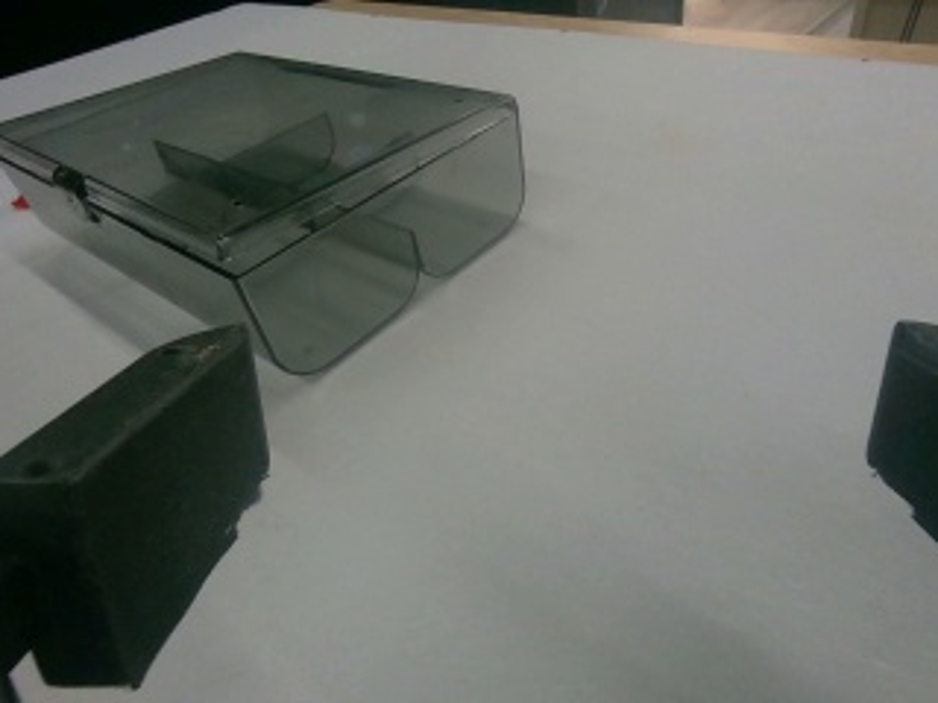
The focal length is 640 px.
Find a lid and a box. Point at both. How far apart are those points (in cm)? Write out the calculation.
Lid: pixel (247, 139), depth: about 22.4 cm
Box: pixel (277, 183), depth: about 19.3 cm
Difference across the image: about 3.3 cm
Depth difference = 22.4 - 19.3 = 3.1 cm
Straight-line distance = sqrt(difference across the image^2 + depth difference^2) = sqrt(3.3^2 + 3.1^2) = 4.5 cm
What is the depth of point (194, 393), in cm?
7.2
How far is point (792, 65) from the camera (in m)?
0.36
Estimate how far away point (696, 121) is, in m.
0.32
